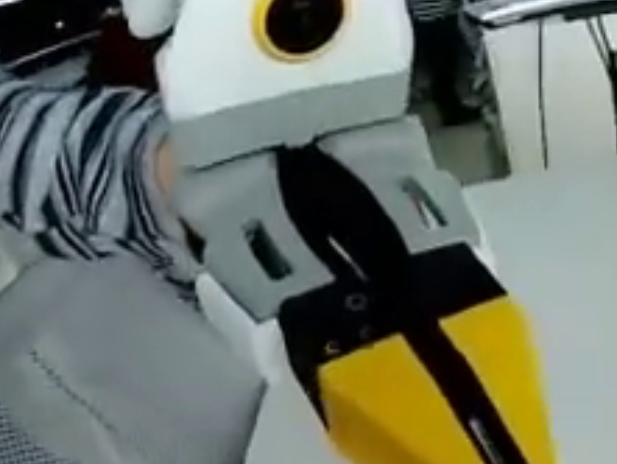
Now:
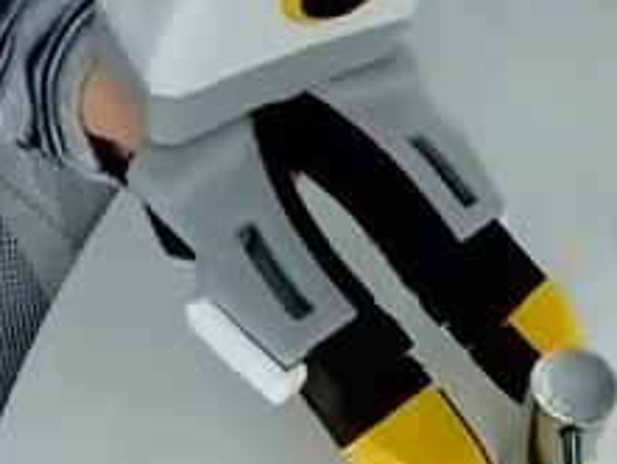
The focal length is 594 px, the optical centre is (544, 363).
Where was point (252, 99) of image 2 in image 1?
moved
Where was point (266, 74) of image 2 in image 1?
moved
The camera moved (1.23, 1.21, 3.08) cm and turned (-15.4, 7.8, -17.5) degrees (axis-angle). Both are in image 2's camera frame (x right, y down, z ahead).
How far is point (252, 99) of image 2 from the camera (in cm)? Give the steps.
In image 1: it moved, so can't triangulate
Depth ≈ 11.5 cm
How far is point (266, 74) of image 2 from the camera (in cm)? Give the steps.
In image 1: it moved, so can't triangulate
Depth ≈ 11.0 cm
